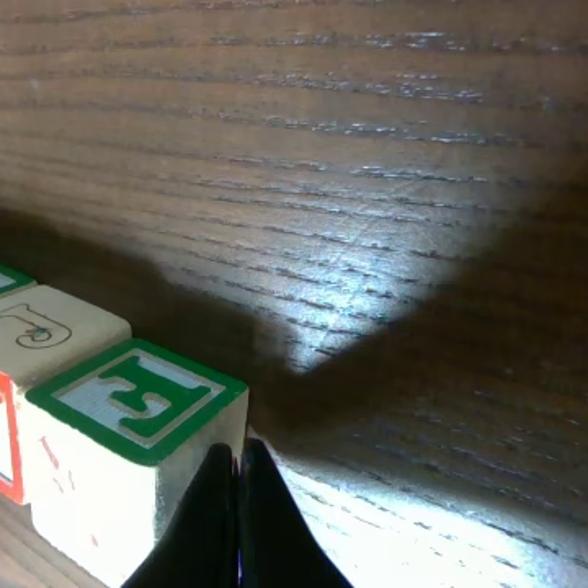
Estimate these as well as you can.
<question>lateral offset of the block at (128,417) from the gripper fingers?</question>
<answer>Left 16 millimeters</answer>
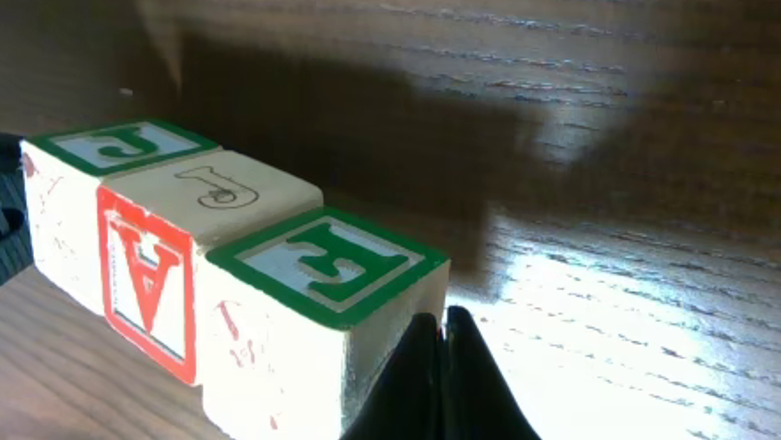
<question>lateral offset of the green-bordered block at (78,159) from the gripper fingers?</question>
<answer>Left 68 millimeters</answer>
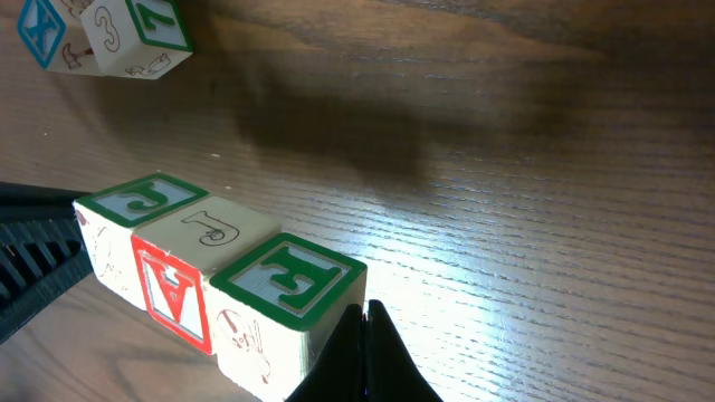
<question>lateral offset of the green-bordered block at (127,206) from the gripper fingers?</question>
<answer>Left 70 millimeters</answer>
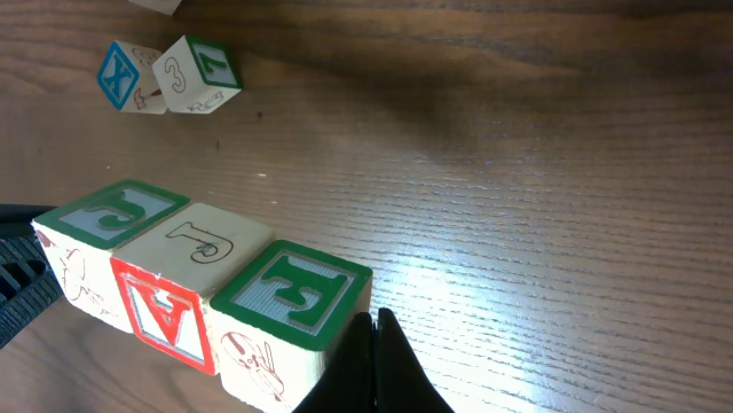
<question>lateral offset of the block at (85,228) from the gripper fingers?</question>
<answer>Left 72 millimeters</answer>
